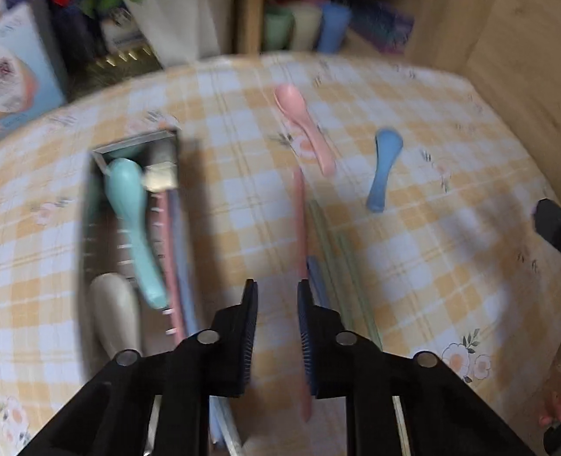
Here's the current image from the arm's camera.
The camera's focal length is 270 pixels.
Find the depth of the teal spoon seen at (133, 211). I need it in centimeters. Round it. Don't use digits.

twenty-one centimetres

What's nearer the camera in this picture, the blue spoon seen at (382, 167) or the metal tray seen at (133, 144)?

the metal tray

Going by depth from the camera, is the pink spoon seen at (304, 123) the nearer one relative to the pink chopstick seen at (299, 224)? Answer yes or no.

no

